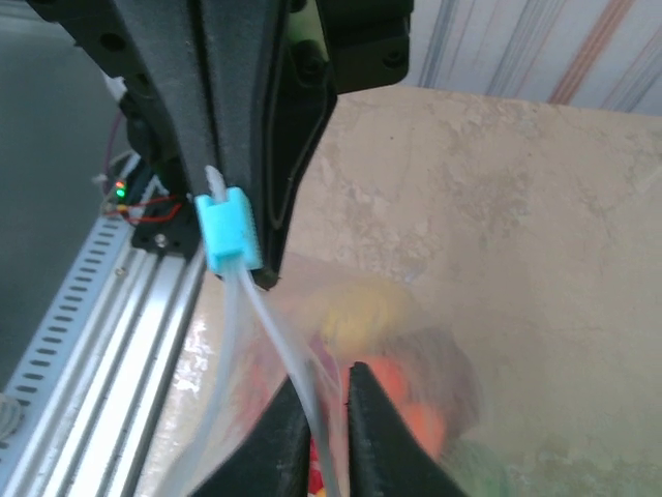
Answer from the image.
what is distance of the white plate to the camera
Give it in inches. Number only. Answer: white plate not found
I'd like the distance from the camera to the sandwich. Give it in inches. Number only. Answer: sandwich not found
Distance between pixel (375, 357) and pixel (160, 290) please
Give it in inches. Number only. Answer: 8.8
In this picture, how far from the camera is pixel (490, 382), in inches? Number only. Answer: 14.9
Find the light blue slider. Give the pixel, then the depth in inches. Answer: (226, 230), 3.1 inches
